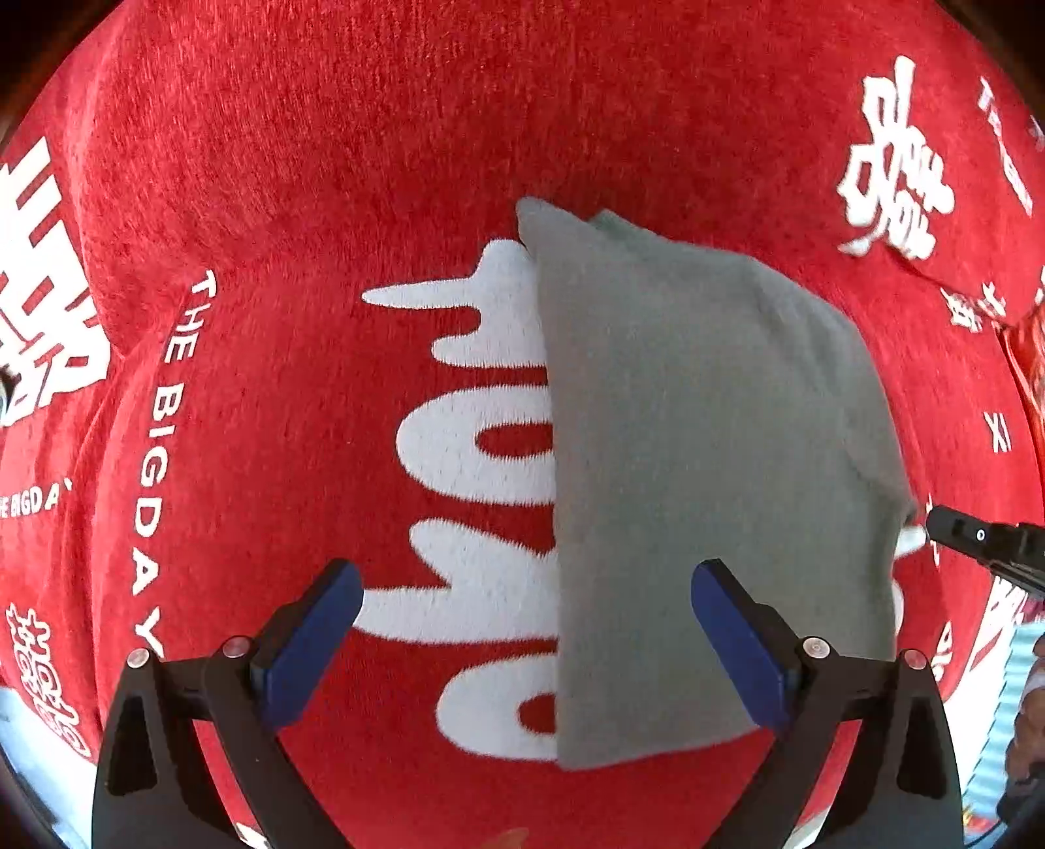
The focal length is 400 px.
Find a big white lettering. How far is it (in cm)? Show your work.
Position in the image: (437, 437)
Edges: (475, 388), (475, 501)
Size in the image = 501 − 388 = 113 px
Physical size ≈ 5.9 cm
Depth = focal length × physical size ÷ size in the image = 400 × 5.9 ÷ 113 = 20.9 cm
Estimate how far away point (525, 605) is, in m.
0.174
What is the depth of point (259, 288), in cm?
23.8
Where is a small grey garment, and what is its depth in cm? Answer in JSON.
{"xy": [720, 411], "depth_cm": 17.1}
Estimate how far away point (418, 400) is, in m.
0.208
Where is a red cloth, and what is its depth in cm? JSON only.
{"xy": [317, 154], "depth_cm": 15.7}
